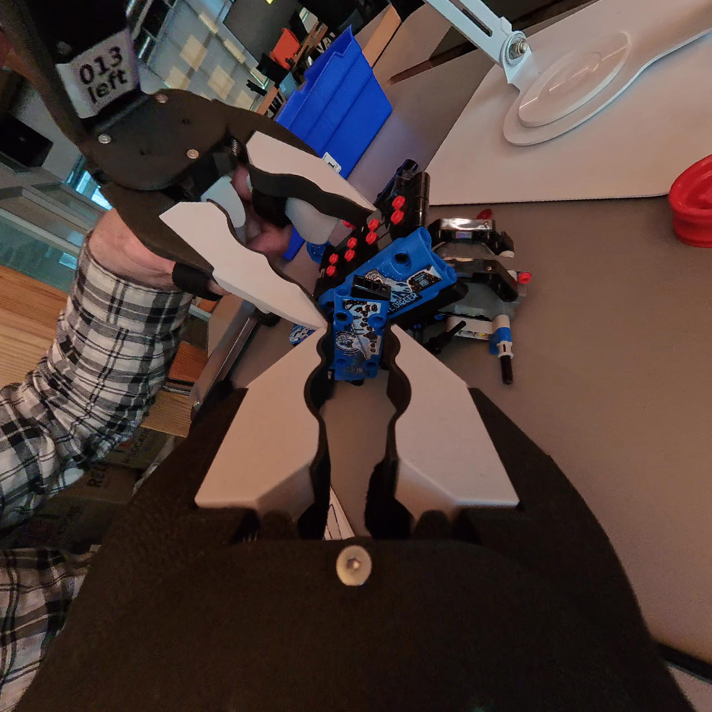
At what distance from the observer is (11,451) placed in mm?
281

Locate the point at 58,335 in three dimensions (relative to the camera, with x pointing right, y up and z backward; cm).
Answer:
(-26.8, 1.8, -27.5)

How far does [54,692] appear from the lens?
0.132 ft

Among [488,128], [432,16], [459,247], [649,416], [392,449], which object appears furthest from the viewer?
[432,16]

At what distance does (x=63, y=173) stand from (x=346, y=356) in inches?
257.22

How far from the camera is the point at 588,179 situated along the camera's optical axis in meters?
0.168

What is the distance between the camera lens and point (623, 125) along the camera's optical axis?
0.166 metres

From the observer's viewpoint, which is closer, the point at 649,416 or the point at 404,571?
the point at 404,571

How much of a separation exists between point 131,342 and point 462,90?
1.351ft

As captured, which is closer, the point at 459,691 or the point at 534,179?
the point at 459,691

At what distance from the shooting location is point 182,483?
0.066 m

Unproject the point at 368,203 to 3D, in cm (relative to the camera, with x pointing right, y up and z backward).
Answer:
(0.7, 8.6, -17.2)

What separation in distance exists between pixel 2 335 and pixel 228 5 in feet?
22.538

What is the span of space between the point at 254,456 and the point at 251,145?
0.179 metres

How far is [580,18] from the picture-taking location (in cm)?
22.5

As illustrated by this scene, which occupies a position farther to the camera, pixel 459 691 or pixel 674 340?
pixel 674 340

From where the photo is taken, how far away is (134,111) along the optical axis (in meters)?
0.163

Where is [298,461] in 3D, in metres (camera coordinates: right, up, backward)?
(-0.013, -0.025, -0.071)

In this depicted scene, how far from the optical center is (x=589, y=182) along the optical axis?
0.548 ft

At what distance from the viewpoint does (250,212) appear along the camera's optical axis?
0.204 metres

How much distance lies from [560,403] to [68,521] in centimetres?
337.5

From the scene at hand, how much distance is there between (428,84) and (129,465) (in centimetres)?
360.9

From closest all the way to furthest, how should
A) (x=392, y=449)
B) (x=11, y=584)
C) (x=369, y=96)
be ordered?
(x=392, y=449), (x=11, y=584), (x=369, y=96)
